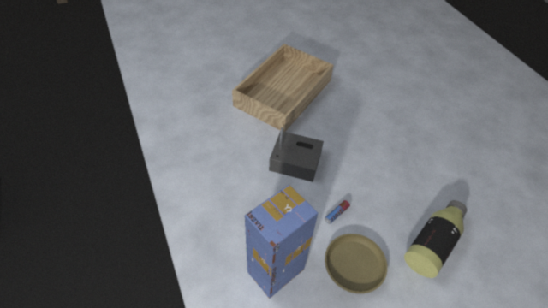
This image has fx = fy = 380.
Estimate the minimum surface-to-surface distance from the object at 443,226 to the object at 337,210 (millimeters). 114
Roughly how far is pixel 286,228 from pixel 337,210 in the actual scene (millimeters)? 222
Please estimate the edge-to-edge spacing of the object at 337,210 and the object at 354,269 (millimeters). 28
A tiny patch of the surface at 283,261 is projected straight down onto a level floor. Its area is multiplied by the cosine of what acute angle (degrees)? 90
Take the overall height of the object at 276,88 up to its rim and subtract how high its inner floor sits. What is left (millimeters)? 39
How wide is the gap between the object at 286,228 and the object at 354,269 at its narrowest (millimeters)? 31
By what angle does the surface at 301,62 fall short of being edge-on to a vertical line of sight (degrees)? 1
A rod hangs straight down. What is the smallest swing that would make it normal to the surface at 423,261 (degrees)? 89
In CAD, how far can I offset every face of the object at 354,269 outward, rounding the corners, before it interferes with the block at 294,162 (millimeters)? 116
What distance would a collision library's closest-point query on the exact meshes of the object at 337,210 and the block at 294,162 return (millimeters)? 64
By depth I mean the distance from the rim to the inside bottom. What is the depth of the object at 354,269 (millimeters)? 11
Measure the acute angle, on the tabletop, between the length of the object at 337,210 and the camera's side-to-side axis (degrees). 43
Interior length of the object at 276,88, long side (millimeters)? 182
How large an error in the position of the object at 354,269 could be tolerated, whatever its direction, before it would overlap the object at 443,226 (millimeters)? 27
